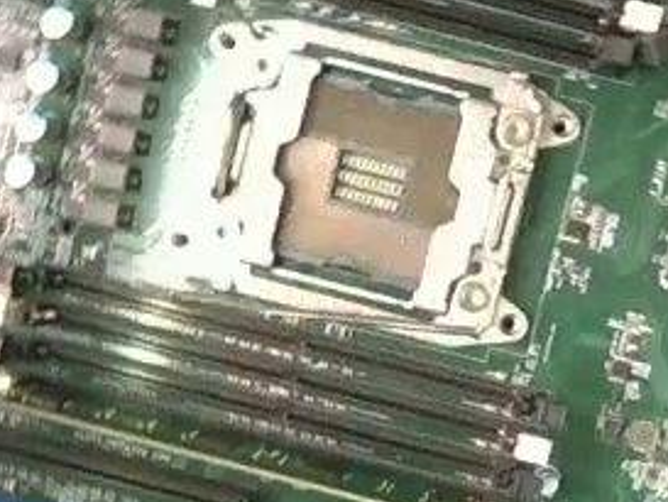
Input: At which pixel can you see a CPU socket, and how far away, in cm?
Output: (363, 194), 26.4cm
